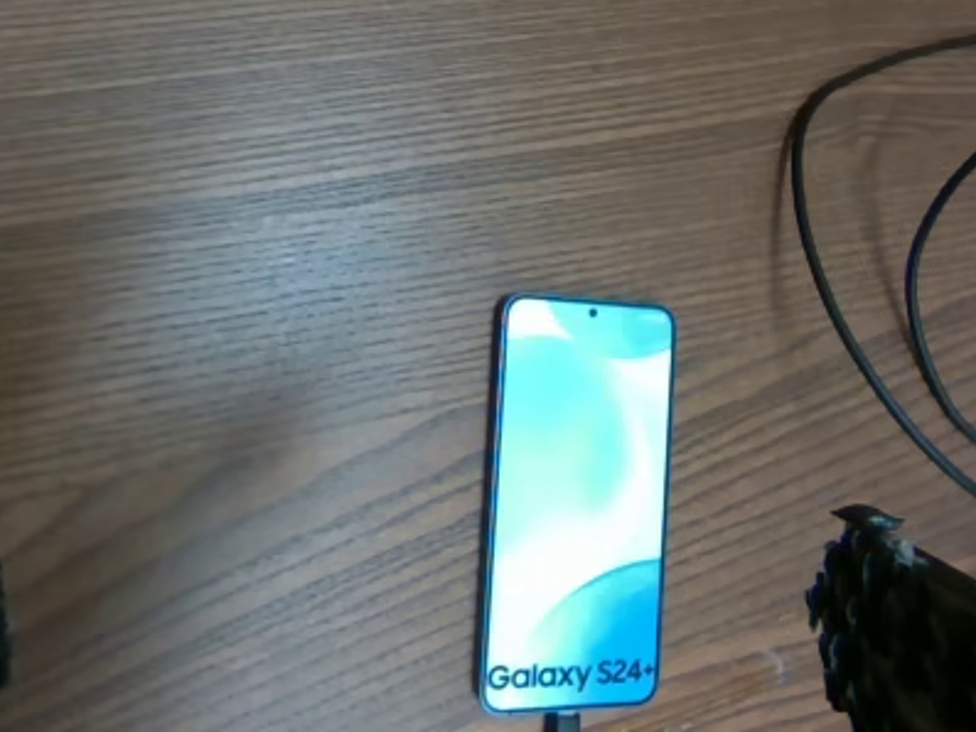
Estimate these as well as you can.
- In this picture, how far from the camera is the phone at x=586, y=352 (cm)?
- 31.0 cm
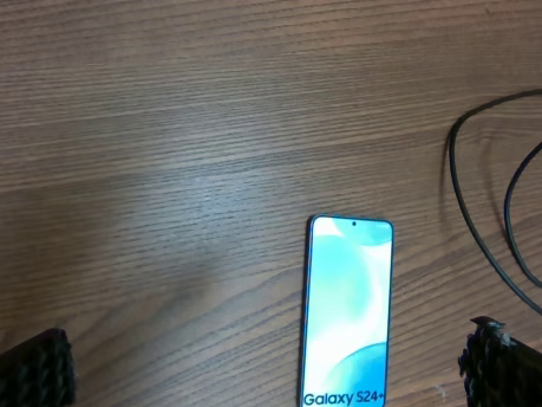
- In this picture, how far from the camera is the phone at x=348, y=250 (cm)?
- 30.9 cm
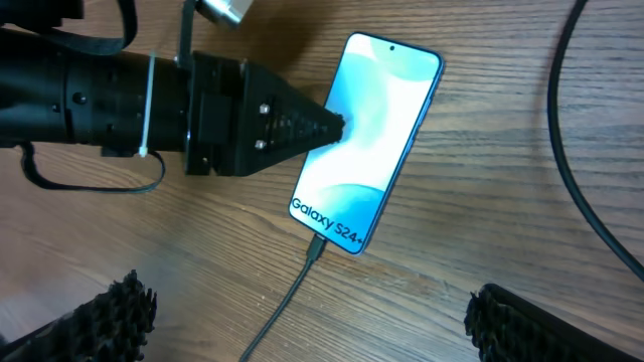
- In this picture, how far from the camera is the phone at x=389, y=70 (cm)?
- 22.8 cm
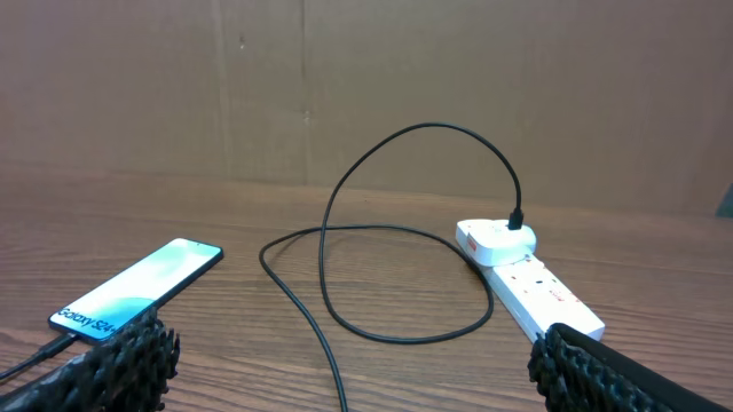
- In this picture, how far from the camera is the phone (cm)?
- 39.4 cm
